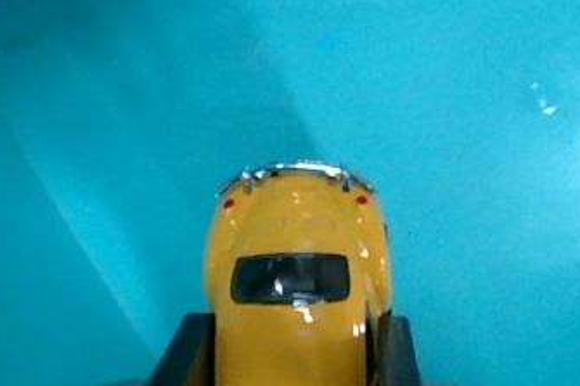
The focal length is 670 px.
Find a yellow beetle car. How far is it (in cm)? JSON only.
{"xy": [298, 291], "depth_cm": 14.9}
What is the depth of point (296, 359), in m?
0.146
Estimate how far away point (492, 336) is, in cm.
21.8
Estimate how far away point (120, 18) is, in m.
0.204
